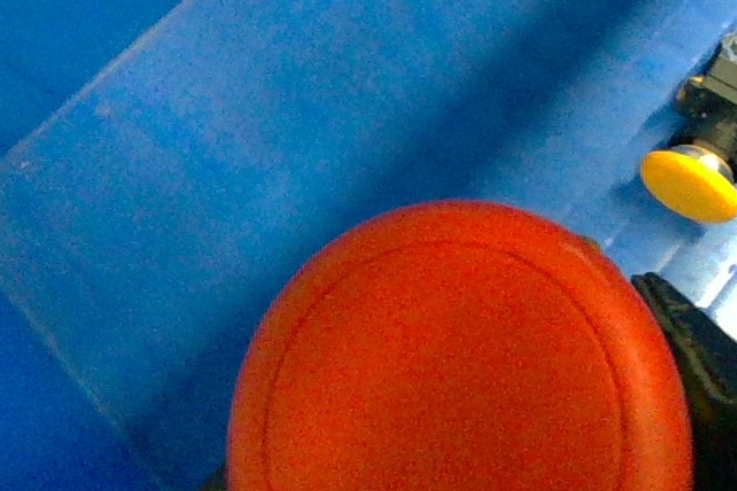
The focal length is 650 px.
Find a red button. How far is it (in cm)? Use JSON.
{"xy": [464, 371], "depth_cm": 6.3}
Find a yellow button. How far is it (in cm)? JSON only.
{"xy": [729, 127], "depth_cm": 24.4}
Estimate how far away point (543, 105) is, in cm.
28.1
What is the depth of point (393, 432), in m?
0.062
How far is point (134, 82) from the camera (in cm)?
28.3
